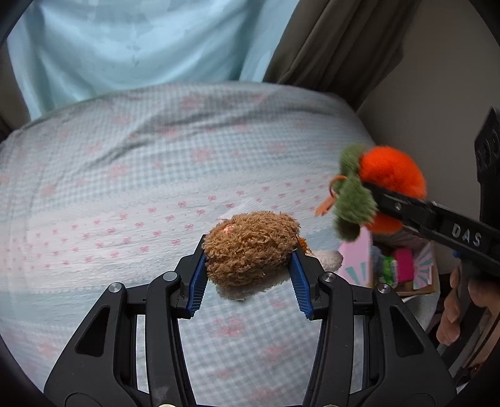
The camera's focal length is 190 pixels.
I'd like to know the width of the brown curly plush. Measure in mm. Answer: 51 mm
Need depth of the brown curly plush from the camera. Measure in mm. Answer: 95 mm
